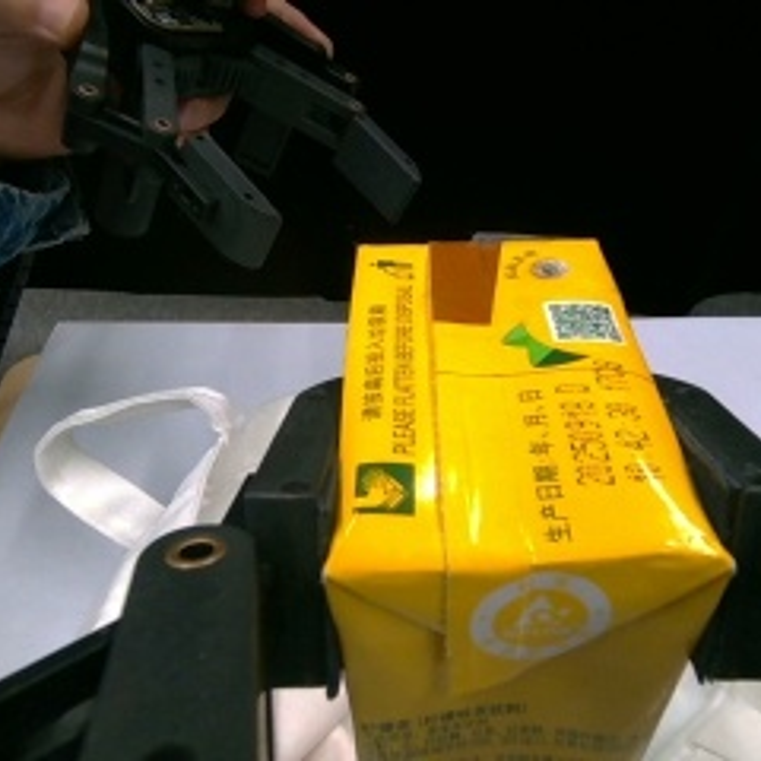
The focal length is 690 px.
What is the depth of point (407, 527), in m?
0.07
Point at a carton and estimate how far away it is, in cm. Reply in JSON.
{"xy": [515, 461], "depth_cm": 7.4}
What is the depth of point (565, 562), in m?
0.07
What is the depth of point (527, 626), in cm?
7.0
